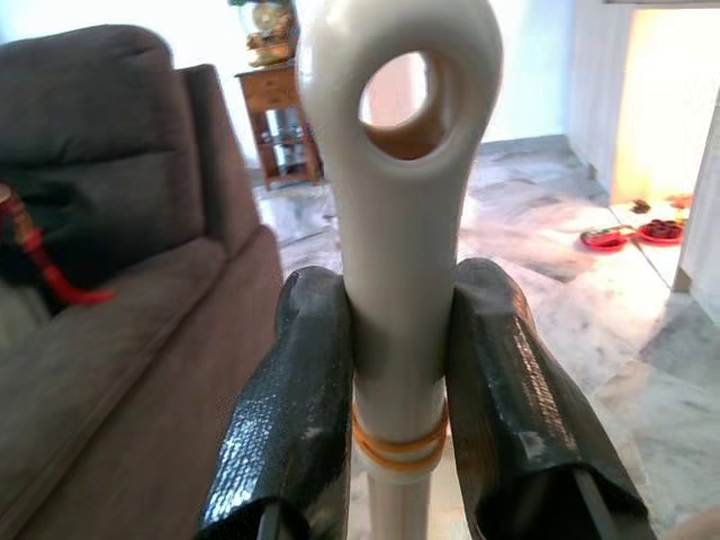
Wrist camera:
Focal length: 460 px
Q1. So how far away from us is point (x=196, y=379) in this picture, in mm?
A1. 808

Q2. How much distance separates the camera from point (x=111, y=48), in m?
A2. 0.796

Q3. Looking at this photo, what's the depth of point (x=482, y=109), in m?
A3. 0.065

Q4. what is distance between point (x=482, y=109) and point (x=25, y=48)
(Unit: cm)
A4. 103.7

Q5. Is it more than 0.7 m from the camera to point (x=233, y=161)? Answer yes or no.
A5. Yes

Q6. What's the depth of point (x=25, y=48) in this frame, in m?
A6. 0.814

